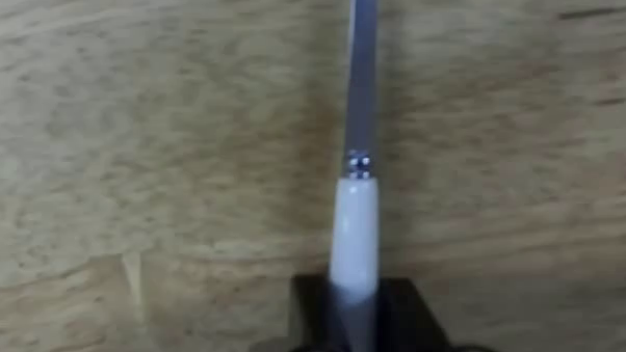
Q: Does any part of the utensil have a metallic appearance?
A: Yes, it does.
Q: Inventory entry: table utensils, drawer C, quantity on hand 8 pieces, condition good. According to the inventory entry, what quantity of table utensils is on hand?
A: 8 pieces
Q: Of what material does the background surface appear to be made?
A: The surface appears to be made of wood.
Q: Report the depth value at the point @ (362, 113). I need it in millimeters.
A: 165
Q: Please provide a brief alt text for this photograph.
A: A slender utensil with a white handle is seen against a wooden surface.
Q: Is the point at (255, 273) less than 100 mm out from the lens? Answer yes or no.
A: No
